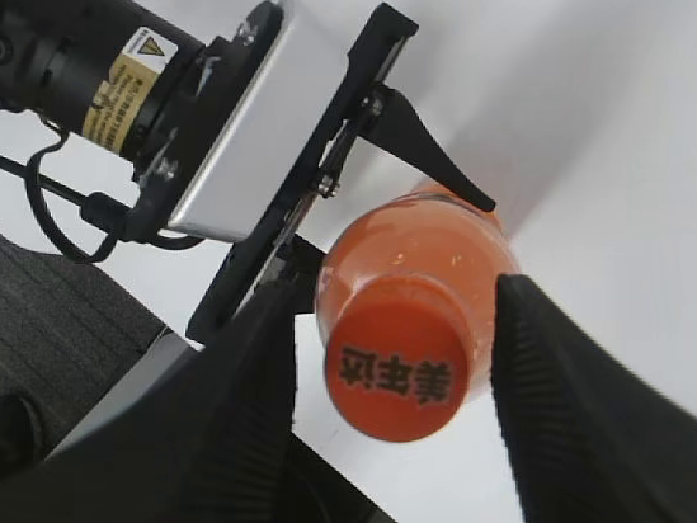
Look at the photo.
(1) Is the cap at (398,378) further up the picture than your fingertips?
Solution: no
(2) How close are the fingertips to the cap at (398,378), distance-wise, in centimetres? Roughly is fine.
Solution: 1
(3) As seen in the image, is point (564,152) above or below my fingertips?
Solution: above
